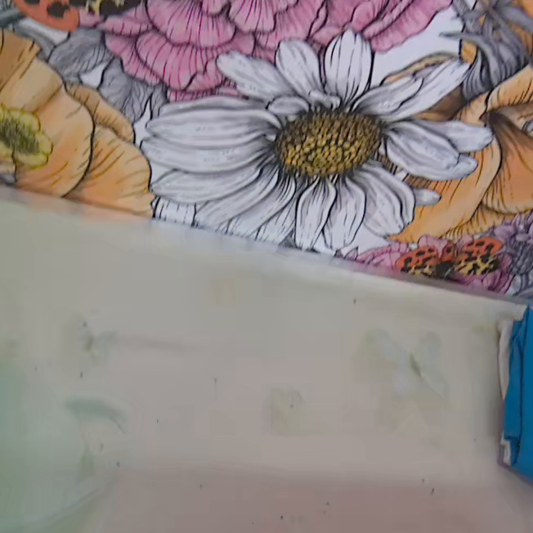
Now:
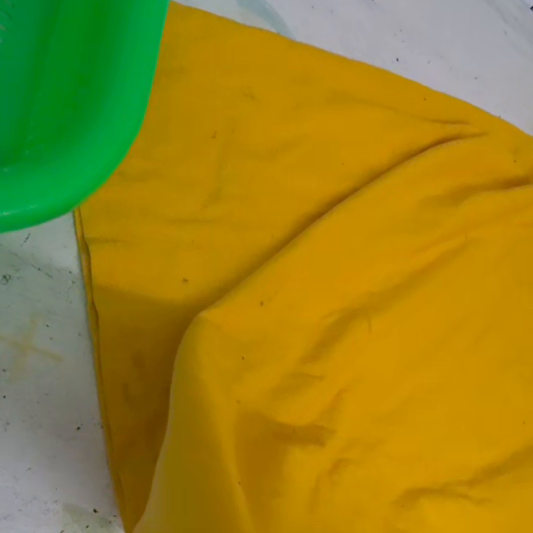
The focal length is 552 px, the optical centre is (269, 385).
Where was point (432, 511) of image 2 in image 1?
out of view
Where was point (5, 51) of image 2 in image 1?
out of view
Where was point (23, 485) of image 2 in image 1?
out of view
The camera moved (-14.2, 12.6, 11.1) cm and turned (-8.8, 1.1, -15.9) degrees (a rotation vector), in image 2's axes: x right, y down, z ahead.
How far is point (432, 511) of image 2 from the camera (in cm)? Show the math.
Same point in image 1: out of view, so can't triangulate
Estimated depth ≈ 34.8 cm
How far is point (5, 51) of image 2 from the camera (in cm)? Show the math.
Same point in image 1: out of view, so can't triangulate
Estimated depth ≈ 25.7 cm
